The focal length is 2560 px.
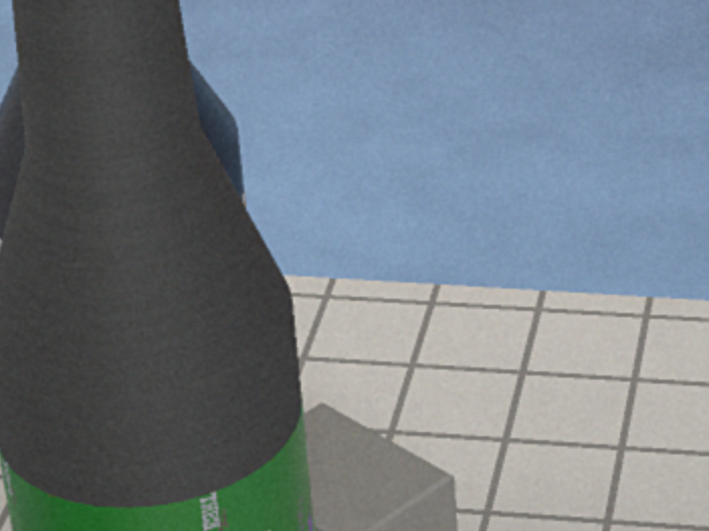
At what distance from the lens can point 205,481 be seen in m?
0.48

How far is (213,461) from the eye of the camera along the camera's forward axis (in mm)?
480

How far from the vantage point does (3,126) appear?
23.15 inches

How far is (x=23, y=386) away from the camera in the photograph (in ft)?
1.56

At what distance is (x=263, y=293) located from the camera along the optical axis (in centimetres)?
48.0

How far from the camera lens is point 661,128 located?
0.81 meters

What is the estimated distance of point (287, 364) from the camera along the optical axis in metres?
0.49

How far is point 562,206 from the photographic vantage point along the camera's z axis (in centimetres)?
77.7
